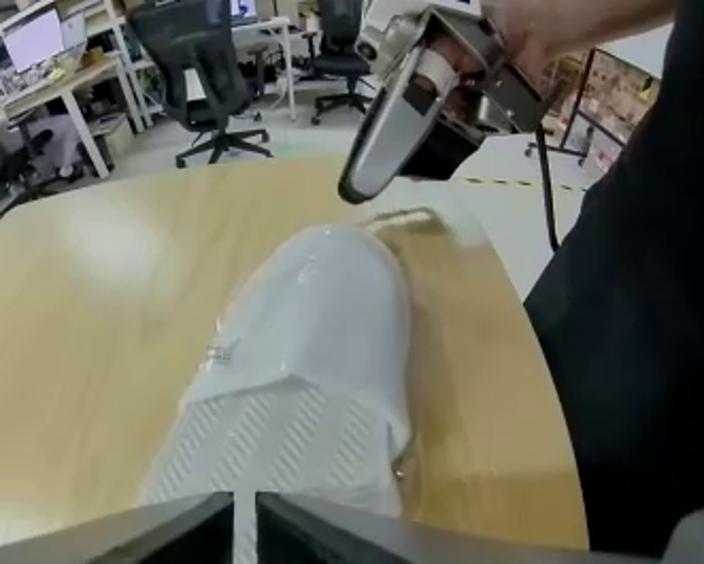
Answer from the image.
Q1. I want to know how far the slipper seen at (x=313, y=362) is from the camera. (Unit: cm) Use a full sentence.
A1. From where the picture was taken, the slipper seen at (x=313, y=362) is about 15.1 cm away.

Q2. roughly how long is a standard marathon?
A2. about 42 km (26.2 miles)

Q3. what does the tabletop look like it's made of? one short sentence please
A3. it looks like light wood or a wood-look laminate.

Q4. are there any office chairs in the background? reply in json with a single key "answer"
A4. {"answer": "yes"}

Q5. Is the separation between the point at (x=471, y=111) and the camera under 60 cm? Return a boolean.
A5. true

Q6. What's the camera's distance to the point at (x=75, y=77)? (Unit: cm) Use a full sentence.
A6. In this image, the depth of the point at (x=75, y=77) is roughly 150.5 cm.

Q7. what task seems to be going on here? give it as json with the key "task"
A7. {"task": "handling a white slipper with grippers"}

Q8. Would the point at (x=73, y=309) be more than 50 cm from the camera in this shot? Return a boolean.
A8. false

